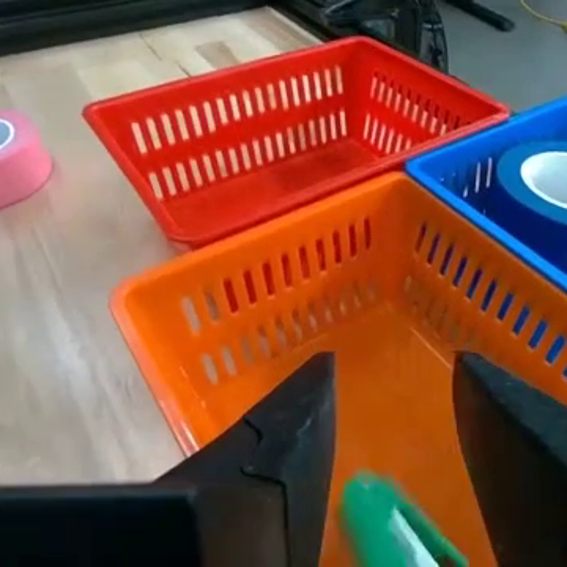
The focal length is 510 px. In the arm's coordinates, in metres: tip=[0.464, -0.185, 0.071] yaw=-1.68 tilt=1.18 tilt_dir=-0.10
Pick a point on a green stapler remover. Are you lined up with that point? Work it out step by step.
Green stapler remover: pixel (389, 528)
Spot straight below the gripper: (389, 493)
Error right in the image ≈ 0.000 m
Error up in the image ≈ -0.011 m
Image right, in the arm's axes = (cos(yaw), sin(yaw)) = (cos(-1.68), sin(-1.68)) = (-0.109, -0.994)
Image up, in the arm's axes = (-sin(yaw), cos(yaw)) = (0.994, -0.109)
Move = error right × image right + error up × image up = 0.000 × (-0.109, -0.994) + (-0.011) × (0.994, -0.109) = (-0.011, 0.001) m
Goal = tip + move = (0.464, -0.185) + (-0.011, 0.001) = (0.453, -0.184) m
Length of the move = √((-0.011)² + 0.001²) = 0.011 m
Lined up (within 0.02 m)? 0.011 < 0.02, so yes
